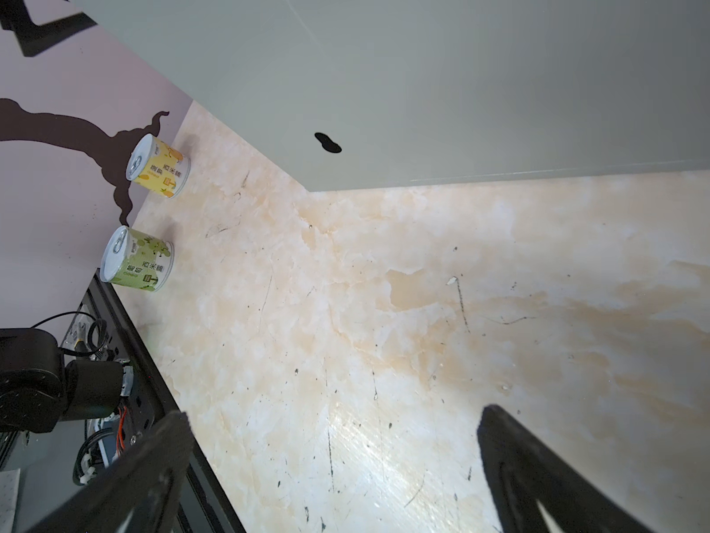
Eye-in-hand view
depth at the green can at (136, 261): 15 inches
pixel (302, 157) camera depth: 9 inches
range to the yellow can at (157, 165): 17 inches
